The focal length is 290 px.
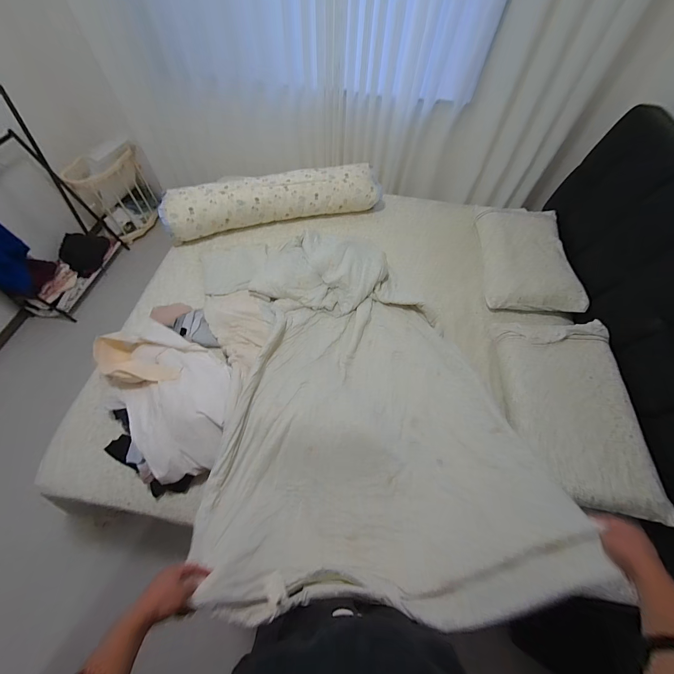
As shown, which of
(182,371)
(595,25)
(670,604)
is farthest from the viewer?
(595,25)

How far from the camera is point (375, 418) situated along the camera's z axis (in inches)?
39.58

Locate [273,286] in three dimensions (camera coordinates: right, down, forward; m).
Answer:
(-0.276, -0.219, 1.259)

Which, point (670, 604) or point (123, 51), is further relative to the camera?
point (123, 51)

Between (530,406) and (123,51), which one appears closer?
(530,406)

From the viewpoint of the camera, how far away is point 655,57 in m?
1.238

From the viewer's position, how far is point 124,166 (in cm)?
192.9

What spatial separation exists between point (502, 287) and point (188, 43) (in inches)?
80.97

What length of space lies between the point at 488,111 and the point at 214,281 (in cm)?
173.5

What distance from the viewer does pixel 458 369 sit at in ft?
3.633

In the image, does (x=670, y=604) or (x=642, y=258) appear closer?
(x=670, y=604)

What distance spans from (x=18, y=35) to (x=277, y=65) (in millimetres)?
1196

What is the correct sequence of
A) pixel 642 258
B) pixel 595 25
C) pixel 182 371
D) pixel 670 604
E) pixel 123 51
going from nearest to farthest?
pixel 670 604 → pixel 182 371 → pixel 642 258 → pixel 595 25 → pixel 123 51

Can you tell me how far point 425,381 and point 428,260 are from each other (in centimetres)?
72.5

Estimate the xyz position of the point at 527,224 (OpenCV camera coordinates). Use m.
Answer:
(1.010, -0.599, 1.527)

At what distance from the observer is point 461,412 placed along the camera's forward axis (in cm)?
102.5

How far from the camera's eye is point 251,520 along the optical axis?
806 mm

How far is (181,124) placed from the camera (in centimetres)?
184.2

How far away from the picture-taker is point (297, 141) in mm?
1743

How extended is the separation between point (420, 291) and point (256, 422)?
3.222 feet

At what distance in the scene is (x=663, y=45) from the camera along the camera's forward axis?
1.204 meters

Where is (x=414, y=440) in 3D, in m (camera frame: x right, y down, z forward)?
(0.272, 0.366, 1.014)

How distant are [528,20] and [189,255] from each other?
1.889 m
